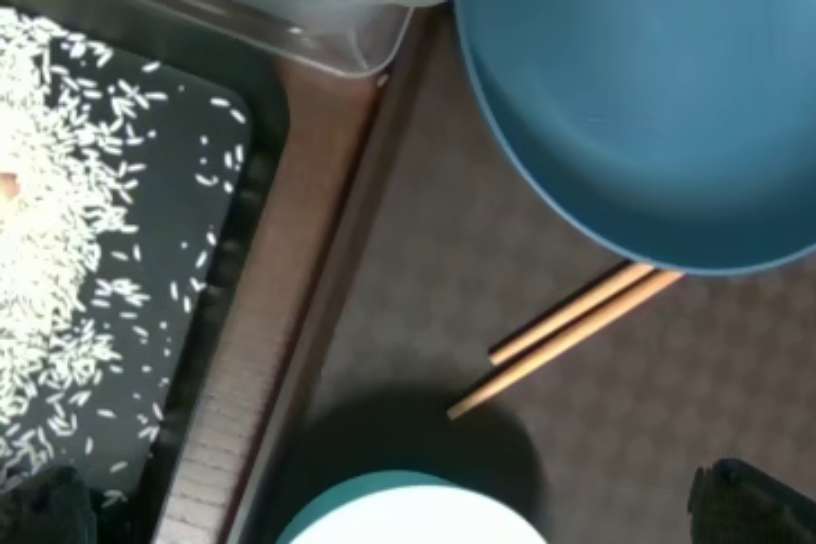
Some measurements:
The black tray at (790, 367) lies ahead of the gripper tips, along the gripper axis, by twenty centimetres.
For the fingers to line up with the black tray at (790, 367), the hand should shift eighteen centimetres to the right.
